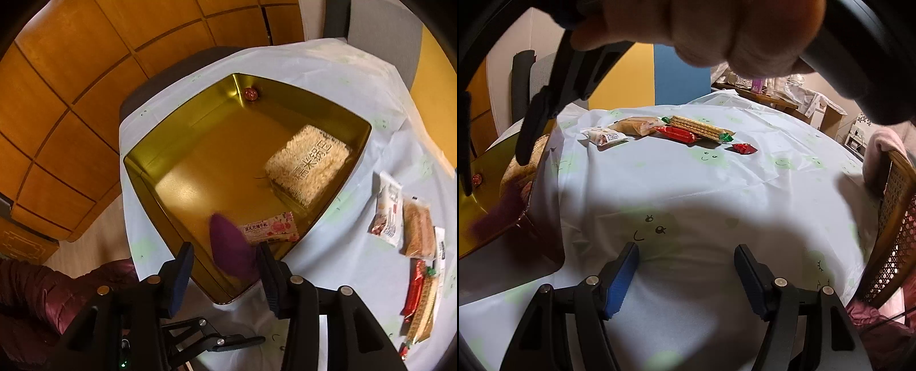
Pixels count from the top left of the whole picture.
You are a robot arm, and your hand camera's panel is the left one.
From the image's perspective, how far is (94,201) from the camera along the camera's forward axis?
982 mm

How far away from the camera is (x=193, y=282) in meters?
0.20

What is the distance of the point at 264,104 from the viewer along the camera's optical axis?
0.29 m

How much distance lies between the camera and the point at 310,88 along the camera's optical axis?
282mm

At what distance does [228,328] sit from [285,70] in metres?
0.52

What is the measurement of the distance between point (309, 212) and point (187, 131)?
0.27 m

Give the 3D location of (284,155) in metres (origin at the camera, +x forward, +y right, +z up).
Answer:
(0.200, 0.073, 0.054)

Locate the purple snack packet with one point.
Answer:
[231,253]

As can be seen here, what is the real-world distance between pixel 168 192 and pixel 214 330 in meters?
0.21

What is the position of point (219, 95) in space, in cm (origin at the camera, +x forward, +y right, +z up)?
(31.7, -0.9, 21.2)

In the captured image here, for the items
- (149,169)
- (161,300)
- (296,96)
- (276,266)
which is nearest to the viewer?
(161,300)

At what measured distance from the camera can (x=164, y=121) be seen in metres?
0.28

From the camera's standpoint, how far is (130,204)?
0.28 metres

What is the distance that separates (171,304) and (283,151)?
0.20m

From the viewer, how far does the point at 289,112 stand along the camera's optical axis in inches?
10.57

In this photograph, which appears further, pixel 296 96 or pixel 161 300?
pixel 296 96

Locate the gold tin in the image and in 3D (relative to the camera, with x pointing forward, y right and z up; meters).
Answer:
(199, 171), at (0.270, -0.038, 0.044)

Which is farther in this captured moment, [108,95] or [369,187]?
[108,95]

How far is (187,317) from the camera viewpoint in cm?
17.8
